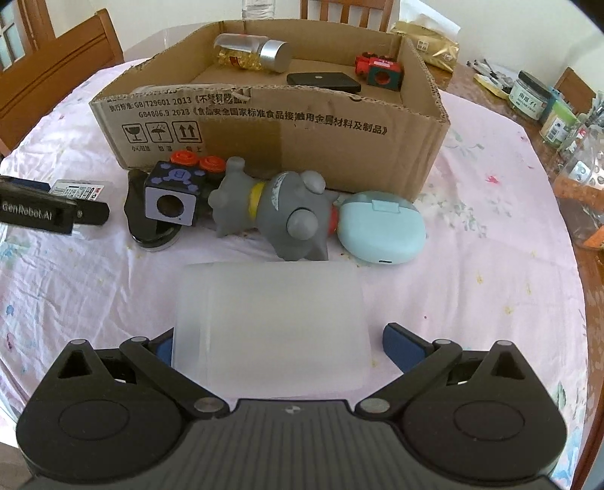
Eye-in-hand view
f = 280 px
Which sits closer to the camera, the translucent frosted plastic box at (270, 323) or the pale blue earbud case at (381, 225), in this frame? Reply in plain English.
the translucent frosted plastic box

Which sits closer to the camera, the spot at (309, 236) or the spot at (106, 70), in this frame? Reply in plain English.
the spot at (309, 236)

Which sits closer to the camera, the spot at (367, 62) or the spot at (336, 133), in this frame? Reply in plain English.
the spot at (336, 133)

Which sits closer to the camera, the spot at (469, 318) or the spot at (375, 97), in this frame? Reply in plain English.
the spot at (469, 318)

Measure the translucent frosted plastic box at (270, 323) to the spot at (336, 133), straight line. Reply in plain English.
The distance is about 11.1 centimeters.

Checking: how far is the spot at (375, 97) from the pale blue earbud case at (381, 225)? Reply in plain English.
About 17.9 centimeters, straight-line.

